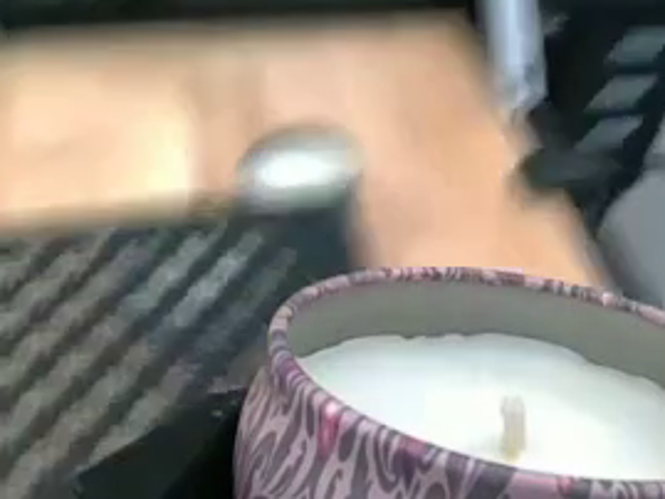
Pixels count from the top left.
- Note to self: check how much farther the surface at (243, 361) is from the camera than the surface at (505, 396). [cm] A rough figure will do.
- The surface at (243, 361) is 10 cm farther back.
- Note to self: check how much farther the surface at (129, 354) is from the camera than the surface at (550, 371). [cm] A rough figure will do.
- The surface at (129, 354) is 9 cm farther back.
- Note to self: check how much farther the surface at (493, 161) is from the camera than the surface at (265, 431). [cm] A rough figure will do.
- The surface at (493, 161) is 39 cm farther back.
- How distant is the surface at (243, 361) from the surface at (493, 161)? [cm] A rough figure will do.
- That's roughly 31 cm.
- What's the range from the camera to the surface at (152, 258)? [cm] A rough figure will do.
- 22 cm, roughly.
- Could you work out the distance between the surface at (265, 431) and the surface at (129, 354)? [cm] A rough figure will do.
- They're about 13 cm apart.
